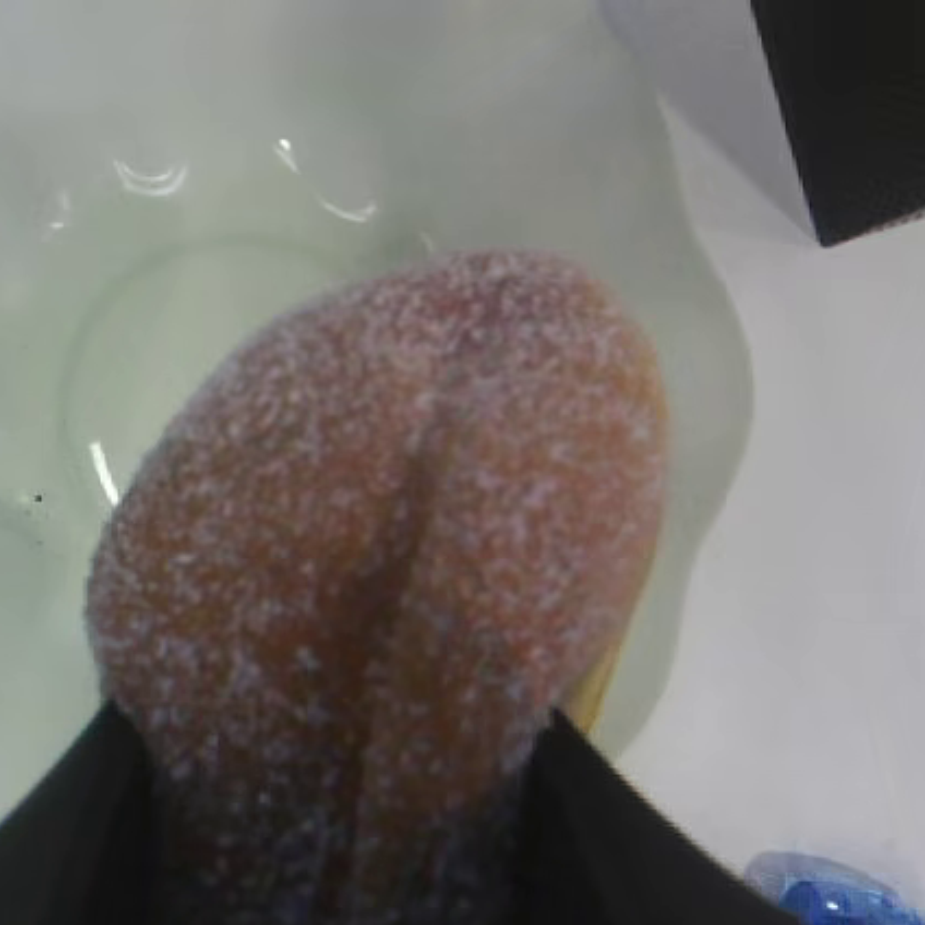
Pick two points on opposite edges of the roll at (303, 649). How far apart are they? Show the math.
True size ≈ 5.1 cm
Endpoints: (94, 649), (609, 649)
Size in pixels = 609 − 94 = 515 px
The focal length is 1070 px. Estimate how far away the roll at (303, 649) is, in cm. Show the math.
Depth = focal length × true size / size in pixels = 1070 × 5.1 / 515 = 10.6 cm
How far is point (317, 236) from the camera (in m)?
0.279
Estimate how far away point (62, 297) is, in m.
0.277
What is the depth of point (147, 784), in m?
0.101
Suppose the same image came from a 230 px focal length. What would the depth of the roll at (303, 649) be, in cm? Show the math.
Depth = focal length × true size / size in pixels = 230 × 5.1 / 515 = 2.3 cm
